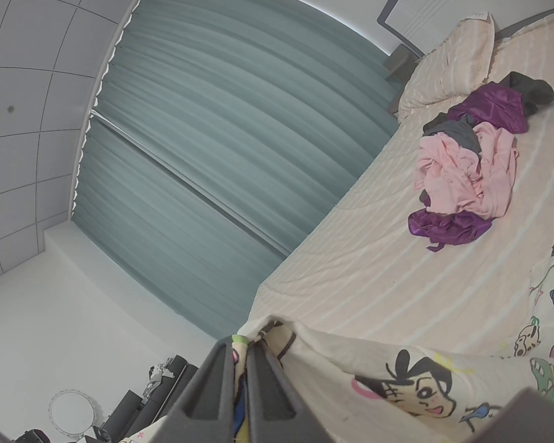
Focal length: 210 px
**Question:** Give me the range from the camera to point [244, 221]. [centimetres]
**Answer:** 173.4 cm from the camera.

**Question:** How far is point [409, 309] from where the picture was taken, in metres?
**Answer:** About 0.394 m from the camera.

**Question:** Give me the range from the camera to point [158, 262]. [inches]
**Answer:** The depth is 80.3 in.

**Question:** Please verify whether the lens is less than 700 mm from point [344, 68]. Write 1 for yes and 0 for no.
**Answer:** 0

